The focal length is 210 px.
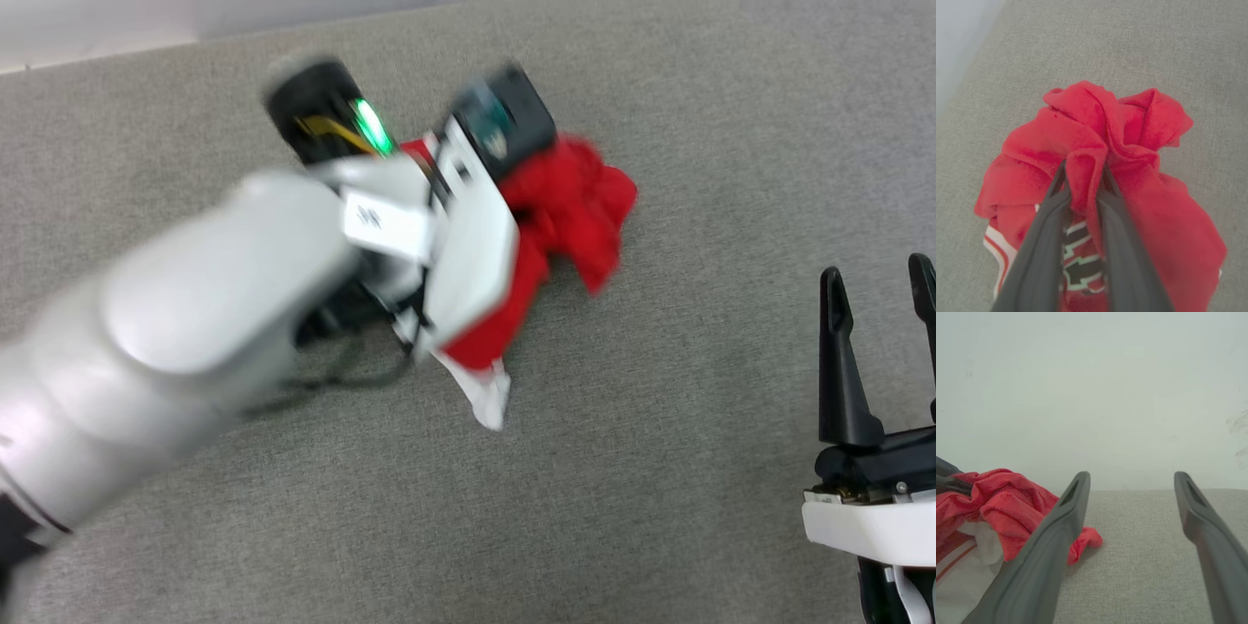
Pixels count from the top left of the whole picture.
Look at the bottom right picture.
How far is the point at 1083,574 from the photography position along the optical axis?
259 millimetres

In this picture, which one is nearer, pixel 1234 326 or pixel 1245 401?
pixel 1234 326

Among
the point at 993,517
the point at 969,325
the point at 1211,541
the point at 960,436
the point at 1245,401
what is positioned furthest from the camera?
the point at 960,436

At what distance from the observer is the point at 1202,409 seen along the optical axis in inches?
21.08

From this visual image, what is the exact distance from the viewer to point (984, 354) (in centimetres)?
57.6

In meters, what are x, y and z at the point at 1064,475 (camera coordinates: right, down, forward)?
(-0.080, 0.021, 0.671)

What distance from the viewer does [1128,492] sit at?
45.5 centimetres

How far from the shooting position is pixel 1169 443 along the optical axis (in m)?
0.585

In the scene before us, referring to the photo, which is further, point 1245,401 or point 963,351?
point 963,351

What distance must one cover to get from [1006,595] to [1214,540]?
64 mm

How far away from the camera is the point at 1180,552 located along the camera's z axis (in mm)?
274

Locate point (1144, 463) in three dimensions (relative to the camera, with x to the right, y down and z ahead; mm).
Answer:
(157, -14, 619)

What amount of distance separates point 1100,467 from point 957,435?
0.422m

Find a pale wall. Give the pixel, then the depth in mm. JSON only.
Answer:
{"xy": [1130, 399], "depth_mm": 557}

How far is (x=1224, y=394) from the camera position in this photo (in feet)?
1.681

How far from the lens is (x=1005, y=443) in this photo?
659 mm

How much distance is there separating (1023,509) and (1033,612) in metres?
0.167

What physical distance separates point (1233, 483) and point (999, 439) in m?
0.719
